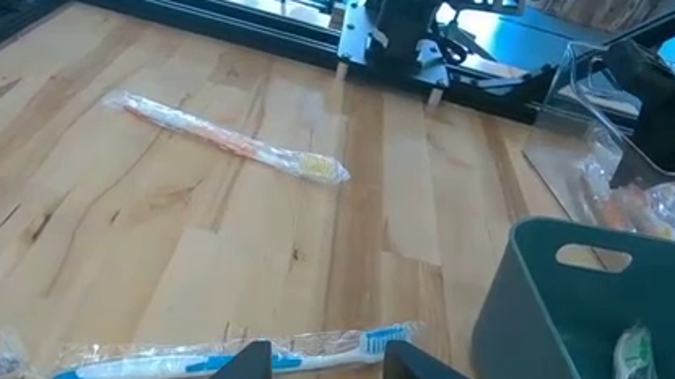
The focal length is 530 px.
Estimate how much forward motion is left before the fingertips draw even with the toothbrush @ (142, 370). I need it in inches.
4.8 in
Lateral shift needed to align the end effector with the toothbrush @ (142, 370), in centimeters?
left by 8.0 cm
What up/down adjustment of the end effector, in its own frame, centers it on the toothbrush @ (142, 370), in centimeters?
down by 7.8 cm
